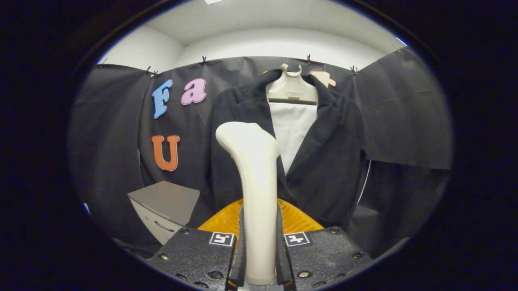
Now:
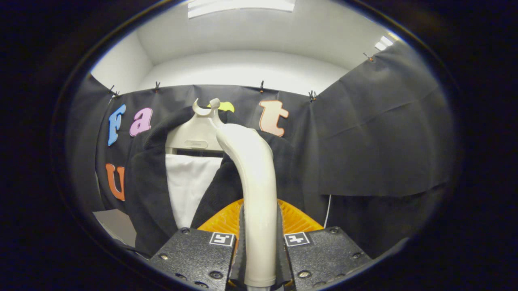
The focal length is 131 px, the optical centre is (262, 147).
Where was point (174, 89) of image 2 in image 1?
[224, 61]
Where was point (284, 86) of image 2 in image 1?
[329, 60]
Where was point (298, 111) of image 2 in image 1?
[344, 82]
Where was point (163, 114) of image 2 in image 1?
[218, 82]
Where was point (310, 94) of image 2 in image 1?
[352, 69]
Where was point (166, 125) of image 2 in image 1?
[263, 81]
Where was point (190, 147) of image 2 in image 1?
[288, 97]
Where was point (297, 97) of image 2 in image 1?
[341, 70]
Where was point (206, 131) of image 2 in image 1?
[300, 87]
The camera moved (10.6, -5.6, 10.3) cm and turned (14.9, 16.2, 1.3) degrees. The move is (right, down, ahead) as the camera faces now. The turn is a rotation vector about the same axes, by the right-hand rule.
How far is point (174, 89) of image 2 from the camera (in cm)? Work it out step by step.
Same point in image 1: (224, 61)
Lens distortion: too large to triangulate
Estimated depth ≈ 64.0 cm
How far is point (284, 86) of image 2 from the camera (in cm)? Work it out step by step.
Same point in image 1: (329, 60)
Lens distortion: too large to triangulate
Estimated depth ≈ 89.8 cm
